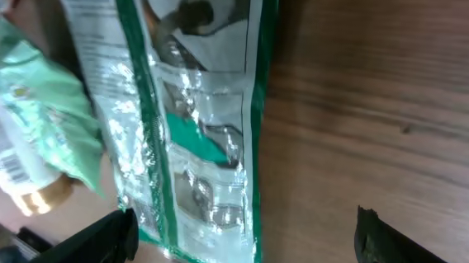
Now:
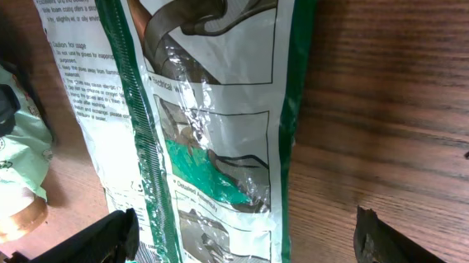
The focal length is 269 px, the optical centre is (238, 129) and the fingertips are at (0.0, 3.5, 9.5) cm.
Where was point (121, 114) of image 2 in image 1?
[130, 93]
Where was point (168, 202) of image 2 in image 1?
[166, 167]
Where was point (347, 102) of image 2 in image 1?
[307, 84]
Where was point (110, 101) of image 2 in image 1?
[122, 82]
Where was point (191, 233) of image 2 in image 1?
[184, 191]
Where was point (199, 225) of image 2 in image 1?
[190, 183]
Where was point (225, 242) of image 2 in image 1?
[209, 195]
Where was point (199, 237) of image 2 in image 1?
[189, 193]
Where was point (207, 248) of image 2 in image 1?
[196, 202]
